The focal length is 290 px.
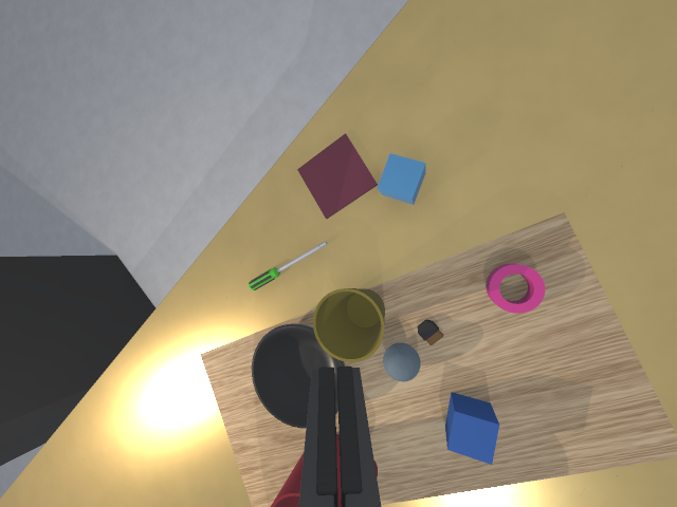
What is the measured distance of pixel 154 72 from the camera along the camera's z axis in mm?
1340

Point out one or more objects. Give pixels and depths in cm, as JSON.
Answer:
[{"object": "plug", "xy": [430, 332], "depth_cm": 33.6}, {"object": "screwdriver", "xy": [276, 271], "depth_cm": 39.3}, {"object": "block", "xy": [402, 179], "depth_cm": 31.4}, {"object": "cube", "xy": [471, 428], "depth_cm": 29.4}, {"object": "ball", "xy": [401, 361], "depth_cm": 31.6}, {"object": "cup", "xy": [350, 323], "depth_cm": 36.4}]

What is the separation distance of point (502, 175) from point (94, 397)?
742 mm

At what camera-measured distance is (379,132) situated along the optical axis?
0.362m

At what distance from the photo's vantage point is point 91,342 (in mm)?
1036

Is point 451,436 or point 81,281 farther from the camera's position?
point 81,281

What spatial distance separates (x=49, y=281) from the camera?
42.90 inches

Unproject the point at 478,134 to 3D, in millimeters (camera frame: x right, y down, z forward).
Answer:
(161, -136, 328)

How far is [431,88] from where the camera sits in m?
0.343

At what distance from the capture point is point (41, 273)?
109.3 cm

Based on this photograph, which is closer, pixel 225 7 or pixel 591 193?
pixel 591 193

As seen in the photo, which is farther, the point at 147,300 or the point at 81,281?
the point at 147,300

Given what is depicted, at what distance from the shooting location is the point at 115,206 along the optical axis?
1.423 m

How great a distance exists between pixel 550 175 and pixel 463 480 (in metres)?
0.360

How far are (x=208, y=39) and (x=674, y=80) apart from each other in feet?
5.000

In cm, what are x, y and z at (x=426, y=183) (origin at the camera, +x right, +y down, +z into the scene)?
(10.7, -8.5, 34.6)

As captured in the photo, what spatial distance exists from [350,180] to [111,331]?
4.068ft

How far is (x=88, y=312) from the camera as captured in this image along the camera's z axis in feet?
3.641
